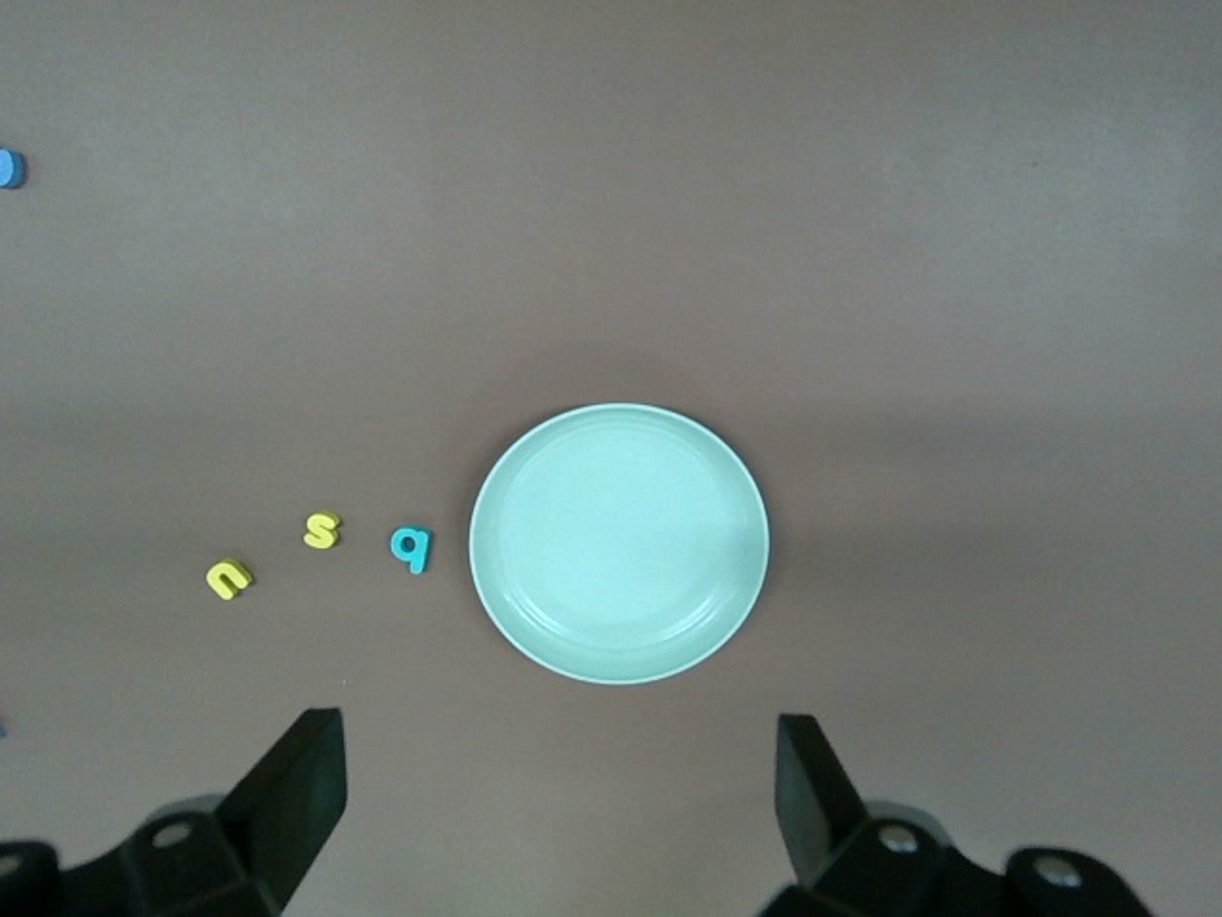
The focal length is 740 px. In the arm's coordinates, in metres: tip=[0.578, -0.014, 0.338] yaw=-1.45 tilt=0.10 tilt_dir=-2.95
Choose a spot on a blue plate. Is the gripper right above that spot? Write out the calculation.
Blue plate: pixel (621, 520)
Where the gripper would land: (590, 440)
Error right in the image ≈ 0.020 m
Error up in the image ≈ -0.057 m
Image right, in the arm's axes = (cos(yaw), sin(yaw)) = (cos(-1.45), sin(-1.45)) = (0.121, -0.993)
Image up, in the arm's axes = (-sin(yaw), cos(yaw)) = (0.993, 0.121)
Move = error right * image right + error up * image up = 0.020 * (0.121, -0.993) + (-0.057) * (0.993, 0.121) = (-0.054, -0.027) m
Target = tip + move = (0.578, -0.014) + (-0.054, -0.027) = (0.524, -0.041) m
Distance to move = sqrt((-0.054)^2 + (-0.027)^2) = 0.060 m
Lined up (within 0.02 m)? 0.060 >= 0.02, so no
